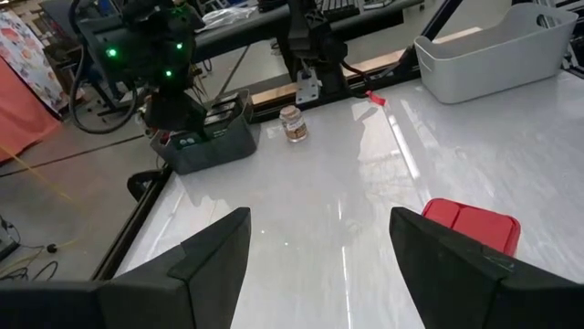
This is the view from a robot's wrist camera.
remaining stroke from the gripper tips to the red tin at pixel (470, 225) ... 97 mm
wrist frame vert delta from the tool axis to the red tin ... Down by 61 mm
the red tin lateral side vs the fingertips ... Right
